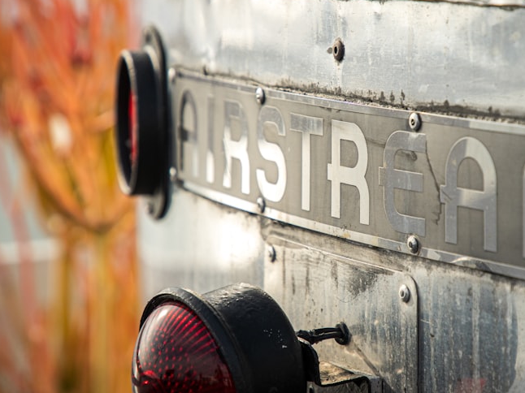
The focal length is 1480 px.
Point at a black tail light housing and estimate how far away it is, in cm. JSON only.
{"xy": [143, 123], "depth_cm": 121.7}
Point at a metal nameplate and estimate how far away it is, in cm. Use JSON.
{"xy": [427, 181], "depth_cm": 93.8}
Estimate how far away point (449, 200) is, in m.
0.928
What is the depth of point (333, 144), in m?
1.000
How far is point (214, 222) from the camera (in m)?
1.154
